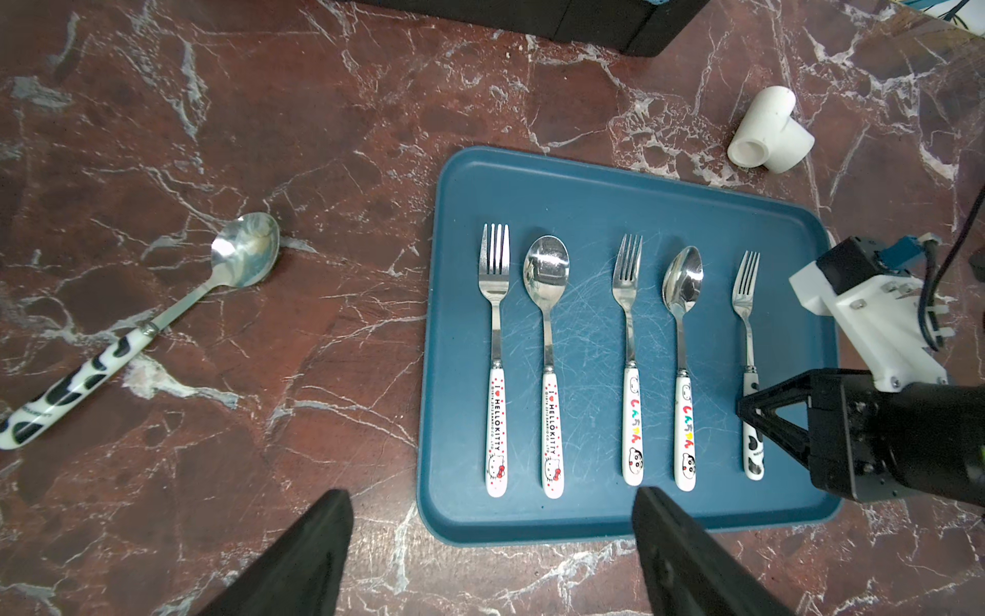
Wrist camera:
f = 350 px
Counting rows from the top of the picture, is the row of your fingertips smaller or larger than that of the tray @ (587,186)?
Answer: larger
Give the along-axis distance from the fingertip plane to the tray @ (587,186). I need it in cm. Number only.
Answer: 24.1
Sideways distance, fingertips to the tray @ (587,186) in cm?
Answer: right: 8.0
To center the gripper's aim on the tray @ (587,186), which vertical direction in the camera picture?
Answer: up
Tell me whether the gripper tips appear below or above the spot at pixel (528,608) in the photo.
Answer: above
